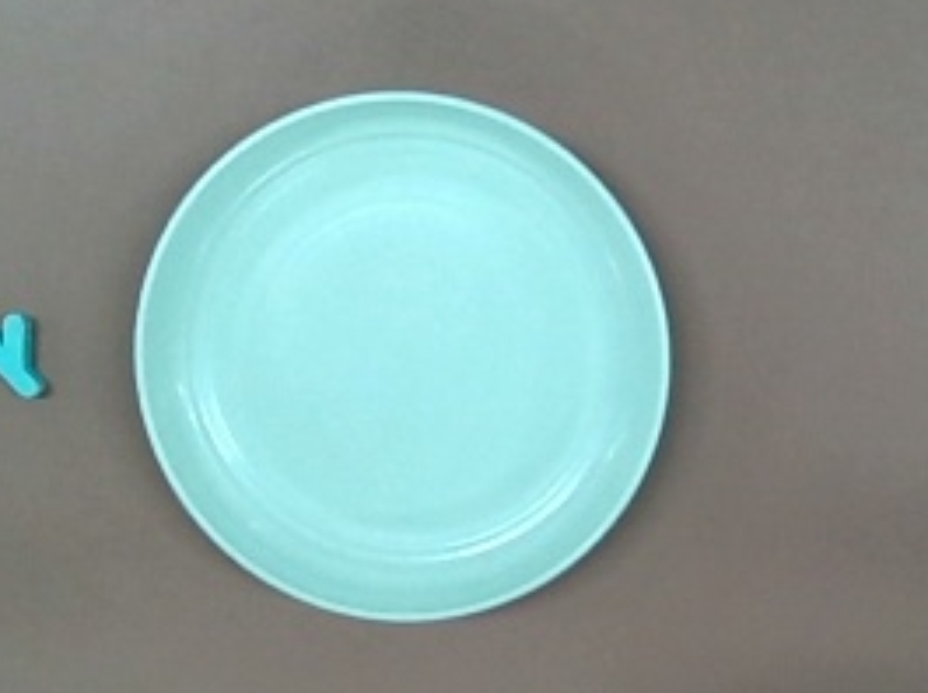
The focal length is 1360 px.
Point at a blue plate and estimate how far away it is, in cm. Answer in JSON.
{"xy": [400, 334], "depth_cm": 52.1}
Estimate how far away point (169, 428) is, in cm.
51.6
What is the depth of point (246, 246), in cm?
51.3
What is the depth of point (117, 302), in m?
0.527
